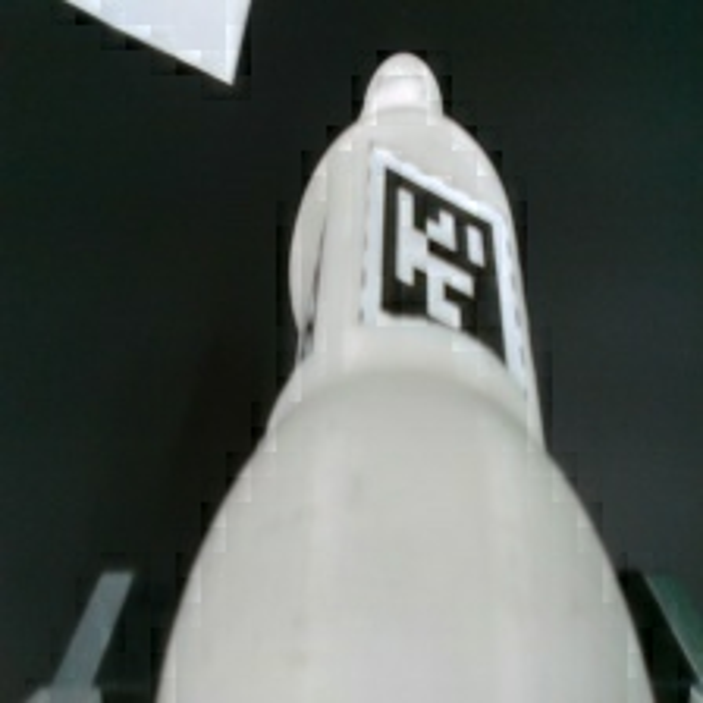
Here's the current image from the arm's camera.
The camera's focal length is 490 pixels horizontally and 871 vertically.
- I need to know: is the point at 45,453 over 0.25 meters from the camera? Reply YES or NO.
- NO
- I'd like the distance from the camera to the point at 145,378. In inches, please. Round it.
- 6 inches
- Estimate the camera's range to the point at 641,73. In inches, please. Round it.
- 10 inches
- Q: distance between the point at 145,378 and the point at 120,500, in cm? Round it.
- 2 centimeters
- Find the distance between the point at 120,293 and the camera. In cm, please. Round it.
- 16 centimeters
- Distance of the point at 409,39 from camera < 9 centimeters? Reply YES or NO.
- NO
